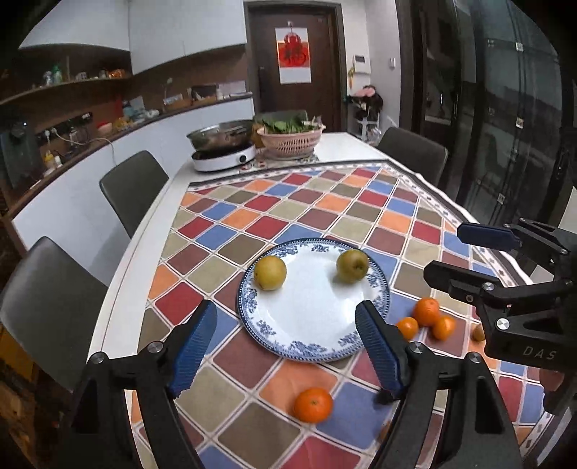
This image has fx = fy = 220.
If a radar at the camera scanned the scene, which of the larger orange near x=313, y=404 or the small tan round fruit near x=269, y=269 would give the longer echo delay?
The small tan round fruit
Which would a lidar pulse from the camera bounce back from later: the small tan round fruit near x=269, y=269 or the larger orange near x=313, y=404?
The small tan round fruit
